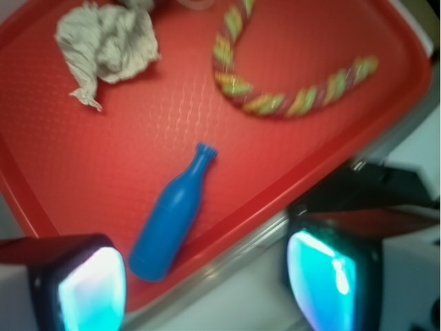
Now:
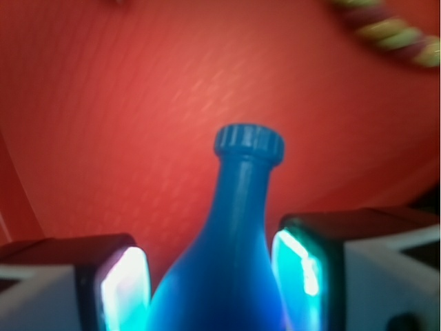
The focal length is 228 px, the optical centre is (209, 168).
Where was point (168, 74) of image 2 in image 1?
[131, 153]
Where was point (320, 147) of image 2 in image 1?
[232, 183]
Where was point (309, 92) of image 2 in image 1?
[221, 149]
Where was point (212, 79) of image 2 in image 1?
[159, 152]
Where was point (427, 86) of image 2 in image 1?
[301, 129]
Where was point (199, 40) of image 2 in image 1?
[147, 128]
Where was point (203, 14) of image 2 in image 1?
[147, 111]
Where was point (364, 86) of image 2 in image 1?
[255, 139]
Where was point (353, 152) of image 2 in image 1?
[254, 182]
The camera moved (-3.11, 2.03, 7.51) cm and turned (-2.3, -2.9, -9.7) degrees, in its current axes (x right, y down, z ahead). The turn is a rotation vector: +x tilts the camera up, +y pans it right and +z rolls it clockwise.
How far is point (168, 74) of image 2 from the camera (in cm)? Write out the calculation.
Match in image 1: (131, 153)
Lens distortion: small
Corrected for the turn = (131, 153) rotated by (2.3, 2.9, 9.7) degrees = (148, 132)
Disparity in y = 132 - 74 = 58 px
Pixels from centre = 132 - 168 = -36 px
Depth = (focal length × move down - pixels from centre × move ahead) / disparity = (228 × 2.03 - (-36) × 7.51) / 58 = (462.84 - (-270.36)) / 58 = 733.2 / 58 = 12.6 cm
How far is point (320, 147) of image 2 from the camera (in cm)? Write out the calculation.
Match in image 1: (232, 183)
Lens distortion: small
Corrected for the turn = (232, 183) rotated by (2.3, 2.9, 9.7) degrees = (242, 179)
Disparity in x = 242 - 320 = -78 px
Pixels from centre = 242 - 209 = 33 px
Depth = (focal length × move right - pixels from centre × move ahead) / disparity = (228 × (-3.11) - 33 × 7.51) / (-78) = (-709.08 - 247.83) / (-78) = -956.91 / (-78) = 12.3 cm
